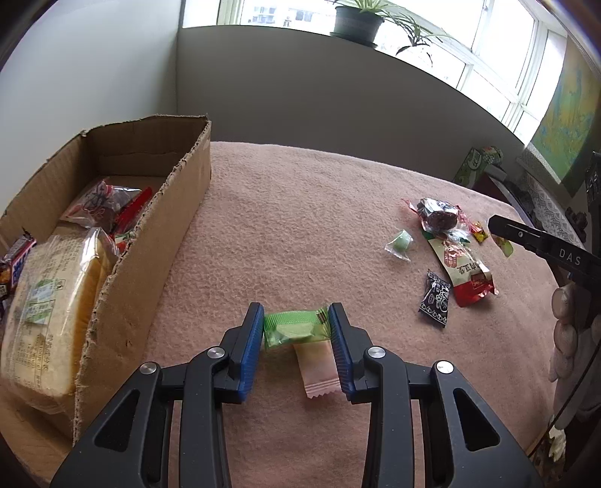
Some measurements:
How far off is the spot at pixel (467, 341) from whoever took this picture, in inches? Around 5.6 in
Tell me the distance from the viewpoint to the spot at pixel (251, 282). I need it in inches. Around 5.8 in
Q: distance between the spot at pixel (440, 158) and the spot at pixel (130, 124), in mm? Around 981 mm
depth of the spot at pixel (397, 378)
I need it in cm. Around 6.1 cm
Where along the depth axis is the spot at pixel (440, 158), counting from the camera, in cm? Around 75.0 cm
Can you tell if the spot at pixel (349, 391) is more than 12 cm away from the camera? No
